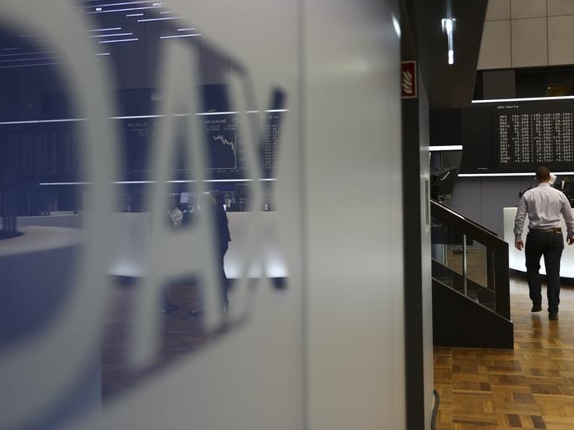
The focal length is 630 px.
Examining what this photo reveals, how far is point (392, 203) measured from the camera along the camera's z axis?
1978 millimetres

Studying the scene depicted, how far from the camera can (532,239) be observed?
6.33 m

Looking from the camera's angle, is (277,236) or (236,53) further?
(277,236)

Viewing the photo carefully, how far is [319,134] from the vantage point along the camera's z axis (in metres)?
0.79

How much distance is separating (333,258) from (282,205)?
11.1 inches

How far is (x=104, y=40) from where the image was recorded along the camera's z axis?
1.03 feet

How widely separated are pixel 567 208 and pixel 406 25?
4.49 meters

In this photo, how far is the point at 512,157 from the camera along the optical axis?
9.95m

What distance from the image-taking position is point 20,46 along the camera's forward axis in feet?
0.85

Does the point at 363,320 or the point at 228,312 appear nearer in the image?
the point at 228,312

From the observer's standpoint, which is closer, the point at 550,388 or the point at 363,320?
the point at 363,320

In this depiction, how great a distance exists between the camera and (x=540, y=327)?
5831 millimetres

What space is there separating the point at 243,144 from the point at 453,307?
4891mm

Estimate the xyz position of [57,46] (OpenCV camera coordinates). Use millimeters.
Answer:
(-103, -76, 283)

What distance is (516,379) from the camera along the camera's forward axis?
421 cm

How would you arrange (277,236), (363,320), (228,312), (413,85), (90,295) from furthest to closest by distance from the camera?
(413,85)
(363,320)
(277,236)
(228,312)
(90,295)

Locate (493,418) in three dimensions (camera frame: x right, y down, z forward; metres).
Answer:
(1.13, 1.11, 3.48)

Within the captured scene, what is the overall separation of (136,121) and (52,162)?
3.3 inches

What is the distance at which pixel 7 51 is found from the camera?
25 cm

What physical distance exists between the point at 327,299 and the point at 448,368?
3983 mm

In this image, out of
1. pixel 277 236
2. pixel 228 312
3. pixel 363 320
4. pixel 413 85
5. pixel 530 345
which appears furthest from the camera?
pixel 530 345

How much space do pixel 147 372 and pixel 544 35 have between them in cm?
1071

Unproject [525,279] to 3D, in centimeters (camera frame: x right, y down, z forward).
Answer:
(352, 95, 945)
